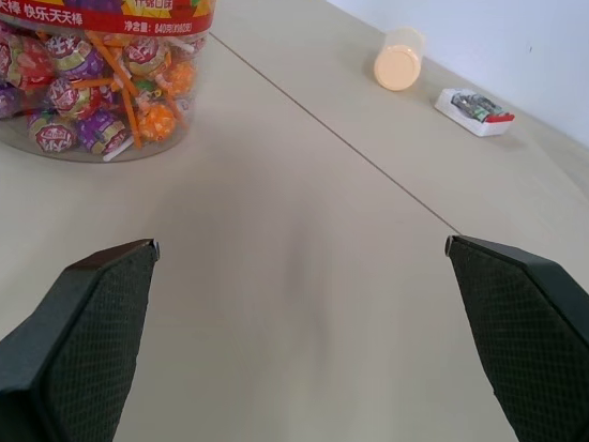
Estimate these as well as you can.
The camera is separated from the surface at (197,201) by 22.6 cm.
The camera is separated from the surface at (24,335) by 6.0 cm.
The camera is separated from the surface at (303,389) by 15.9 cm.
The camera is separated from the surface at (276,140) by 30.5 cm.
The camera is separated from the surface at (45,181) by 20.6 cm.
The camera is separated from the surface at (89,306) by 6.7 cm.
